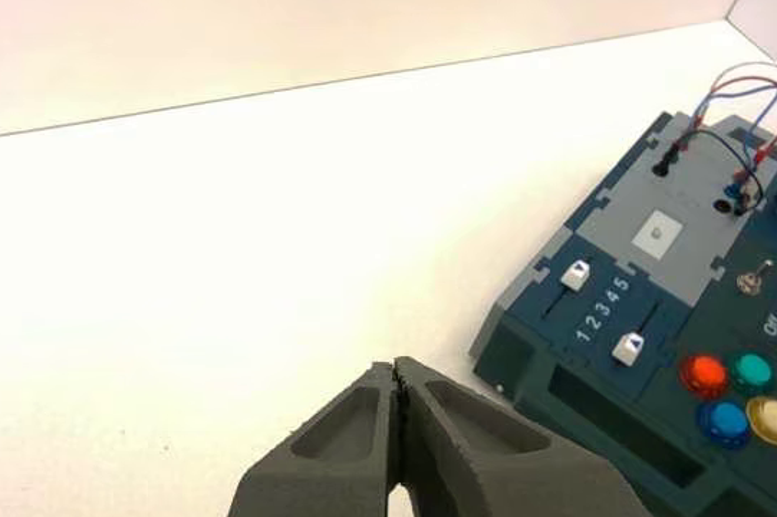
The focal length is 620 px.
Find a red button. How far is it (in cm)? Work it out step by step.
Pixel: (703, 374)
Opposite edges: (680, 376), (727, 376)
Size in pixels = 727 − 680 = 47 px
Actual size ≈ 3.0 cm
Distance = focal length × actual size ÷ size in pixels = 620 × 3.0 ÷ 47 = 39.6 cm
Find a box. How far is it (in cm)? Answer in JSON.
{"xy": [593, 420], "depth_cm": 40.2}
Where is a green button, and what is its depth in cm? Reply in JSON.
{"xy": [751, 371], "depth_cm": 40.0}
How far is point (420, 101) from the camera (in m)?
0.665
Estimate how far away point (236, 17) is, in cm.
56.8
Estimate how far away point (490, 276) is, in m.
0.540
